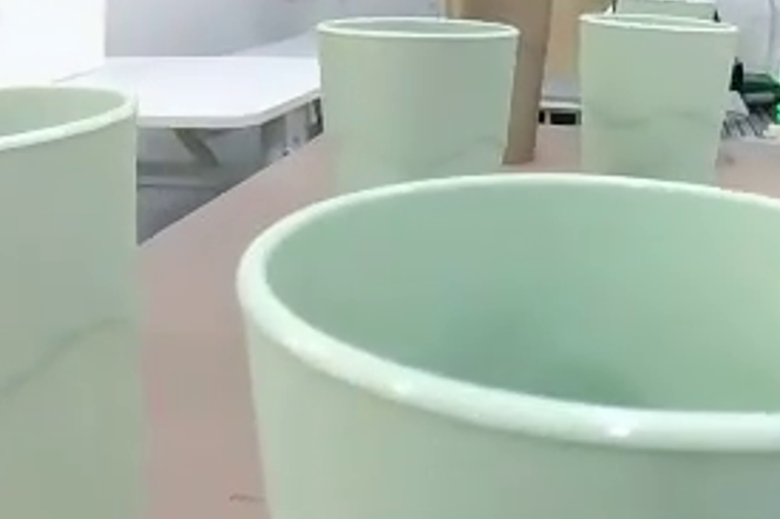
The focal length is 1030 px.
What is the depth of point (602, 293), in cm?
12.7
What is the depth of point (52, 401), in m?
0.21
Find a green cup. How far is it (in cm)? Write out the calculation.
Pixel: (415, 86)
Edge pixels: (324, 107), (511, 96)
Size in the image = √((511 − 324)² + (107 − 96)²) = 187 px
Actual size ≈ 8.0 cm
Distance from the camera = focal length × actual size ÷ size in the image = 1030 × 8.0 ÷ 187 = 44.1 cm
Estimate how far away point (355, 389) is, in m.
0.07
